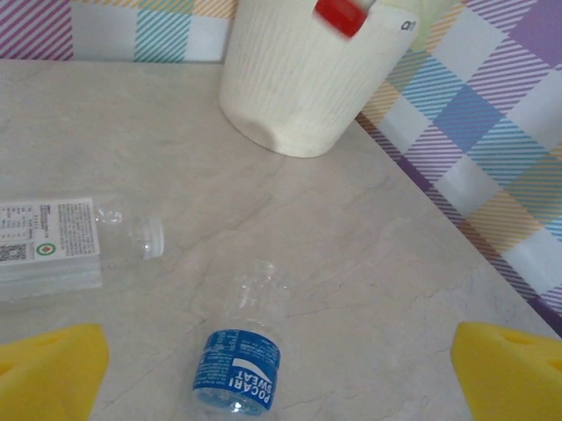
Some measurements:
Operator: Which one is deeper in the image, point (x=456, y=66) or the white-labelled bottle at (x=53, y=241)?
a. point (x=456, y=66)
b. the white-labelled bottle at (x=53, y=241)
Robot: a
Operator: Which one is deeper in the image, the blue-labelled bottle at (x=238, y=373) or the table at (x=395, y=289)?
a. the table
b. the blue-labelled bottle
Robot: a
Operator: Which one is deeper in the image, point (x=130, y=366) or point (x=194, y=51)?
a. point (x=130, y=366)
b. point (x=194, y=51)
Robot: b
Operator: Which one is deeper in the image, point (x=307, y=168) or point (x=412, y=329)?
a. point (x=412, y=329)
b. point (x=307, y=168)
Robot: b
